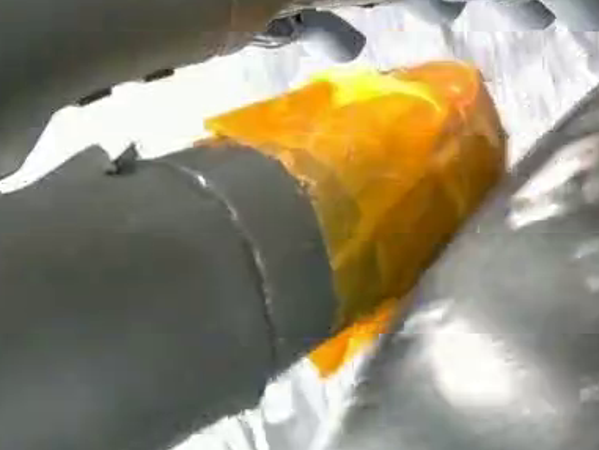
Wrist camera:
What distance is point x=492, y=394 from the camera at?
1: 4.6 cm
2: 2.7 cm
1
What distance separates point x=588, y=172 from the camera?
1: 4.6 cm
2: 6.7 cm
1
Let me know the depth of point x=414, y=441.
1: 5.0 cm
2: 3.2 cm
1
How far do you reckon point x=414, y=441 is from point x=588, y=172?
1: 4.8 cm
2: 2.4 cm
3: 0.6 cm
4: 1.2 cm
2
